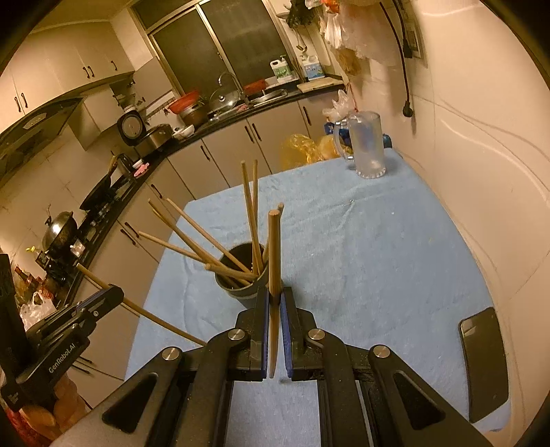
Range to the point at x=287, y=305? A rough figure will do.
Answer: About 0.10 metres
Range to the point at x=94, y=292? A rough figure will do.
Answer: About 0.71 metres
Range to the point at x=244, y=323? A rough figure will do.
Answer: About 0.09 metres
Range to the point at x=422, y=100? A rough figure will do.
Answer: About 0.39 metres
